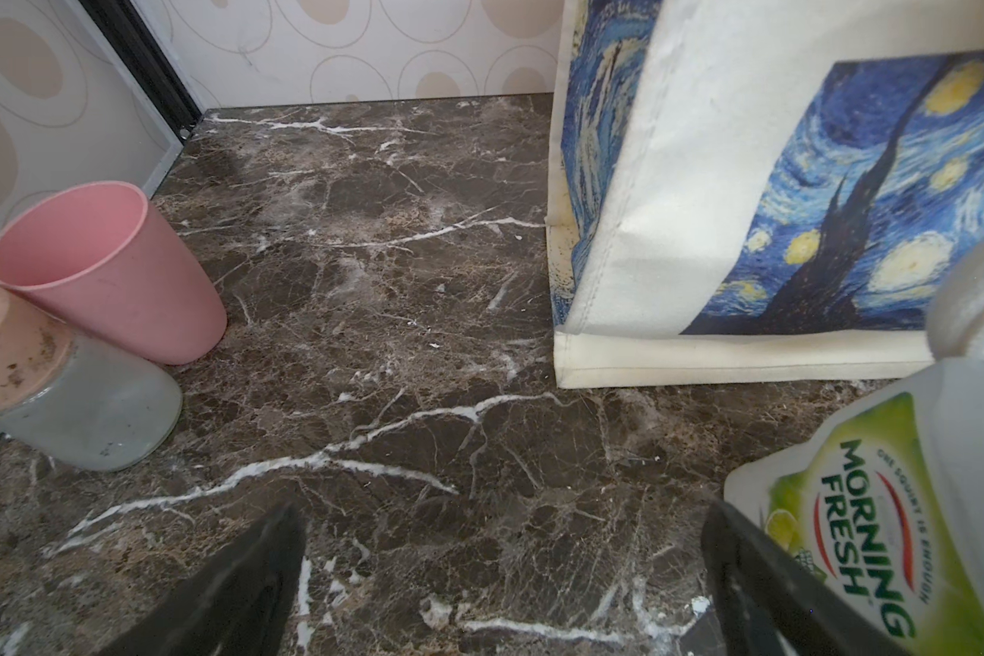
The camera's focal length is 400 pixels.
Pick the one closer to the gripper's fingertips: the bag at (817, 104) or the pink cup?
Options: the bag | the pink cup
Answer: the bag
Going by the photo, to move the bag at (817, 104) to where the cork-topped jar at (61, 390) is, would you go right or left?
Options: right | left
Answer: left
Suppose the cork-topped jar doesn't move. Would the bag at (817, 104) have to travel farther from the camera or closer to the camera to reach it?
Options: closer | farther
Answer: farther
